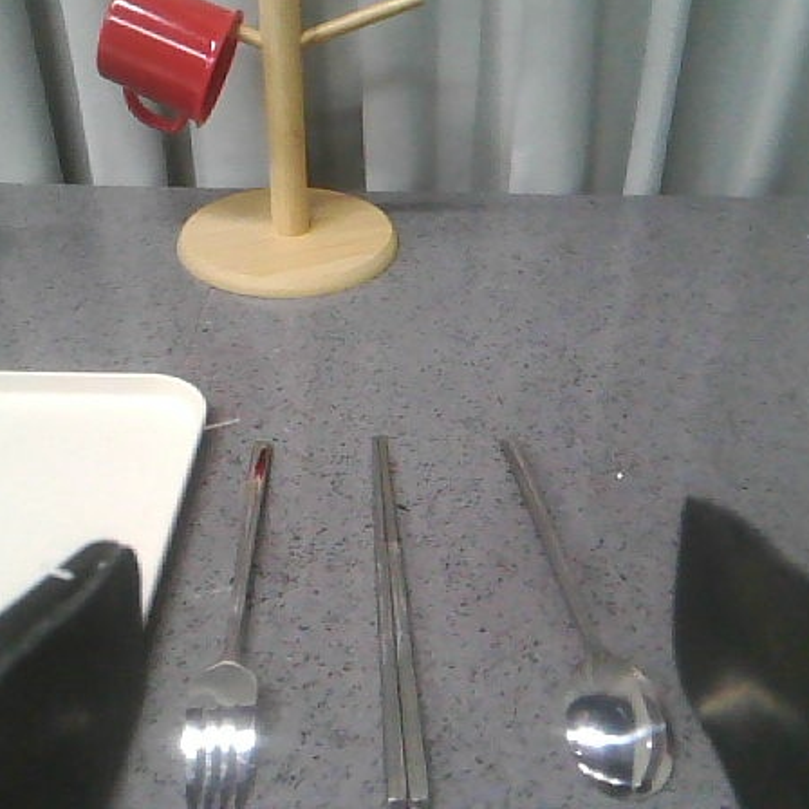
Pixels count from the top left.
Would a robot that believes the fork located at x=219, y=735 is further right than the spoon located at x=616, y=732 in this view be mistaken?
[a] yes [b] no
a
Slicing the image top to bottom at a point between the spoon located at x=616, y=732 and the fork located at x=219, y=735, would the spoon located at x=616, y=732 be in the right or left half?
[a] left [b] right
b
